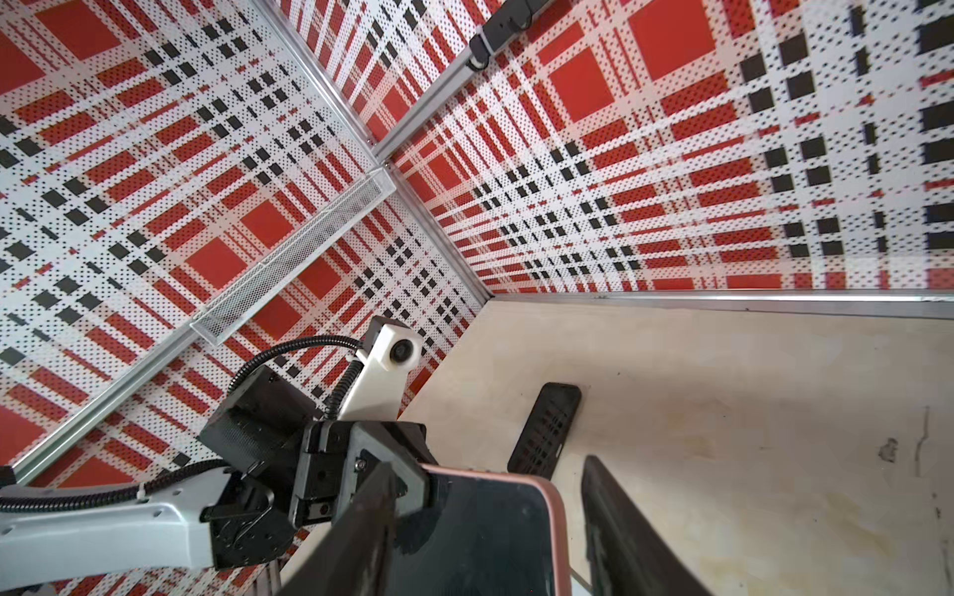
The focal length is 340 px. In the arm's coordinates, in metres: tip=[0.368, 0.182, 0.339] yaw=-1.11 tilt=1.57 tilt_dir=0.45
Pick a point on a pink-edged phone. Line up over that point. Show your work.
Pink-edged phone: at (490, 537)
Where the gripper would land: below the image
Gap right in the image ≈ -0.043 m
Gap up in the image ≈ 0.036 m
Image right, in the arm's axes = (cos(yaw), sin(yaw)) = (cos(-1.11), sin(-1.11)) = (0.445, -0.896)
Image up, in the arm's axes = (-sin(yaw), cos(yaw)) = (0.896, 0.445)
Move = gap right × image right + gap up × image up = -0.043 × (0.445, -0.896) + 0.036 × (0.896, 0.445) = (0.013, 0.055) m
Target = tip + move = (0.368, 0.182) + (0.013, 0.055) = (0.381, 0.237) m
Length of the move = √(0.013² + 0.055²) = 0.057 m
Lined up before moving (within 0.02 m)? 0.057 ≥ 0.02, so no
